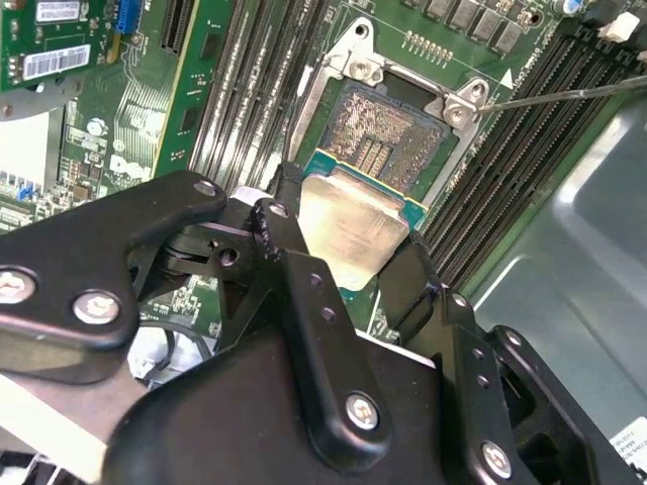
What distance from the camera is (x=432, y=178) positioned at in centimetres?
19.2

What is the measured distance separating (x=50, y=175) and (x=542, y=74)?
0.738ft

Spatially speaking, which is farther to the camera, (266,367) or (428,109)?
(428,109)

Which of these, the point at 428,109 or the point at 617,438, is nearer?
the point at 617,438

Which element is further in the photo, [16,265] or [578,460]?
[578,460]

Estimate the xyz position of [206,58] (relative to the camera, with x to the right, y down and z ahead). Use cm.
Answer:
(-4.3, -6.9, 15.1)

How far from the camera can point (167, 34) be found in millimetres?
153

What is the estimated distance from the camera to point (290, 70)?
0.549 ft

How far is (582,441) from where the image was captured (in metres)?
0.086

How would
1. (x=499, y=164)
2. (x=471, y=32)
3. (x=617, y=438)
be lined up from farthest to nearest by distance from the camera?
(x=499, y=164) → (x=471, y=32) → (x=617, y=438)

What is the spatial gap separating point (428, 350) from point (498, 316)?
0.122m

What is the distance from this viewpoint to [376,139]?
0.181m

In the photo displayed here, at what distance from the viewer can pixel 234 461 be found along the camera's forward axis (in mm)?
53

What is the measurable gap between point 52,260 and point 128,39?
0.447 feet

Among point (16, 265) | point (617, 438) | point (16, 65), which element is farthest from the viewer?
point (617, 438)

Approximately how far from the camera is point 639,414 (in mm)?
129

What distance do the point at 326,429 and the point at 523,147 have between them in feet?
0.553

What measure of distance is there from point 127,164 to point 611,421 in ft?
0.730

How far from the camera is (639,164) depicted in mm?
164

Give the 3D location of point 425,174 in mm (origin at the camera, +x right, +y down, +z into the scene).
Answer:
(49, -32, 190)

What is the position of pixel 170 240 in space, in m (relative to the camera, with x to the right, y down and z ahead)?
(-0.037, 0.000, 0.097)

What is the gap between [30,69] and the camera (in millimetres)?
114

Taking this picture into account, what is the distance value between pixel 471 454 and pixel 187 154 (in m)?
0.158
